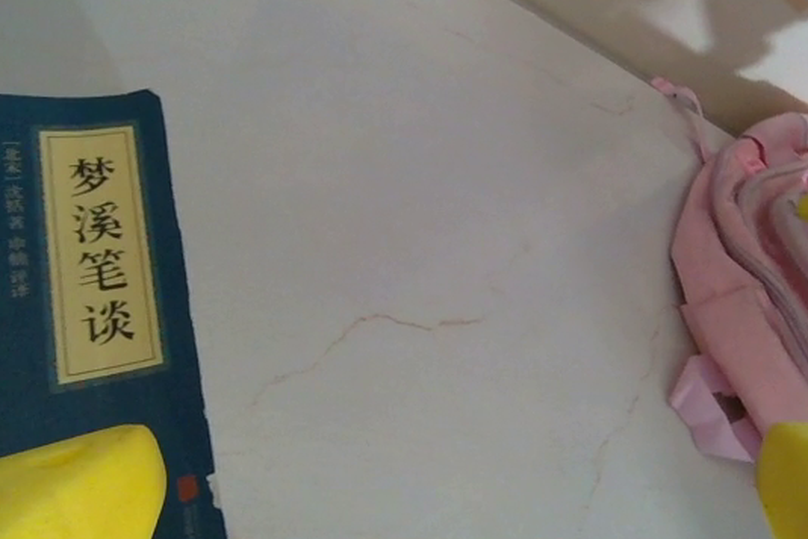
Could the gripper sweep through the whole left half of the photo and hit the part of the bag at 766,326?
no
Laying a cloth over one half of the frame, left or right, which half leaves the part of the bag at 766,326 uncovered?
left
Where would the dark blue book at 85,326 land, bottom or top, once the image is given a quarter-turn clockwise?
top
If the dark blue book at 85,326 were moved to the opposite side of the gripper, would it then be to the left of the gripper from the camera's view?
no
